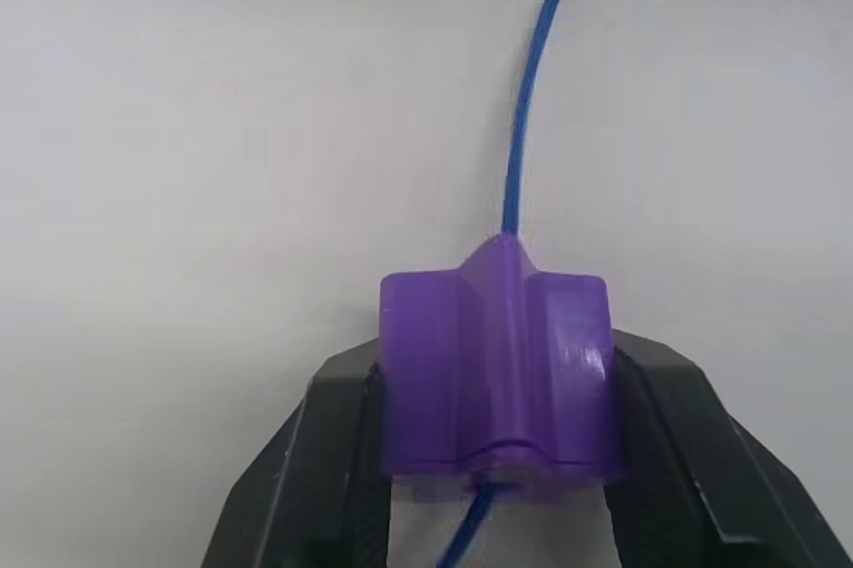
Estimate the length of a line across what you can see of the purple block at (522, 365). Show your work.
Actual size ≈ 3.1 cm
Endpoints: (383, 372), (612, 362)
Apparent size = √((612 - 383)² + (372 - 362)²) = 229 px
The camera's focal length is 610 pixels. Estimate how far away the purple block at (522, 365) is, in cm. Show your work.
Depth = focal length · actual size / apparent size = 610 · 3.1 / 229 = 8.3 cm
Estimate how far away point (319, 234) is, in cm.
11.2
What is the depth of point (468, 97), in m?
0.118
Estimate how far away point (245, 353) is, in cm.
10.6
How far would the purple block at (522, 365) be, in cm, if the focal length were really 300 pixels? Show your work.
Depth = focal length · actual size / apparent size = 300 · 3.1 / 229 = 4.1 cm
